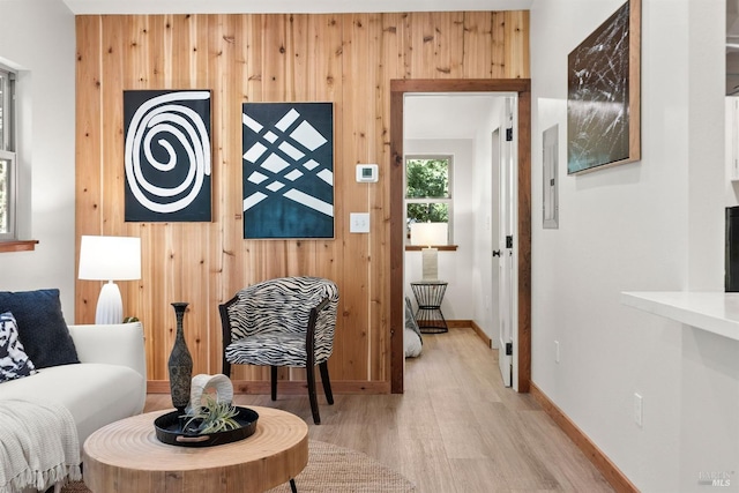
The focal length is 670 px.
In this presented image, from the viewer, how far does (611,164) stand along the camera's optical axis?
2887 mm

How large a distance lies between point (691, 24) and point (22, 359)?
3.05 meters

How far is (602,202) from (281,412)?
1720mm

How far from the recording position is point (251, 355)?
3.90 meters

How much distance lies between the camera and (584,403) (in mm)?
3328

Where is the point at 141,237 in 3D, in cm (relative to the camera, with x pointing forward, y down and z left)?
(460, -6, 158)

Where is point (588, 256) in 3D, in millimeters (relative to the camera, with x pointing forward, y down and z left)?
(3270, 51, -1075)

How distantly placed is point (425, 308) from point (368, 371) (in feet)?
10.1

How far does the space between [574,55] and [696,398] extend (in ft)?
6.47

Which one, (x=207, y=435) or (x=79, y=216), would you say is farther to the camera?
(x=79, y=216)

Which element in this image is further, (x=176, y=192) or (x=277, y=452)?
(x=176, y=192)

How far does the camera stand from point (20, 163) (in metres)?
4.07

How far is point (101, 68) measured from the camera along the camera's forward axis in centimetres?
459

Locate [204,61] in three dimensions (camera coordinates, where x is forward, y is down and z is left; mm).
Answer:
(4570, -1269, 1130)

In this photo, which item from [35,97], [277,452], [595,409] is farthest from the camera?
[35,97]

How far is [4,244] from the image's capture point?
3.67 m

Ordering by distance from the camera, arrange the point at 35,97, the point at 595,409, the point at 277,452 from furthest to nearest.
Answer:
1. the point at 35,97
2. the point at 595,409
3. the point at 277,452

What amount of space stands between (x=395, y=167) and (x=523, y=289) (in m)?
1.20

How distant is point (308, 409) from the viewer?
165 inches

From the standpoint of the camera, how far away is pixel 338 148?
4.55 meters

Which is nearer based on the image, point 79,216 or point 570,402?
point 570,402

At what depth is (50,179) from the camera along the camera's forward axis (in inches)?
169

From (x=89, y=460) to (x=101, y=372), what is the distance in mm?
1116
